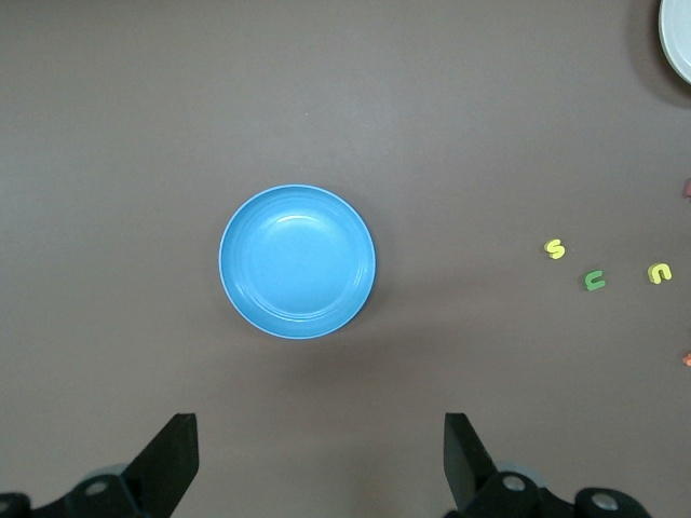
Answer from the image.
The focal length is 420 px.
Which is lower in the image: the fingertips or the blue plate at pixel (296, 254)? the fingertips
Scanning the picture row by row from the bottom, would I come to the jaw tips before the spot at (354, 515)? no
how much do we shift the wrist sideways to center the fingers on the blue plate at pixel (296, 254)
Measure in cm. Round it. left 6
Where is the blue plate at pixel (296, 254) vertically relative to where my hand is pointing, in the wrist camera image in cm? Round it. up 4
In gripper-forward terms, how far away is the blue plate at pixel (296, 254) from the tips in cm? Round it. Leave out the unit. 39
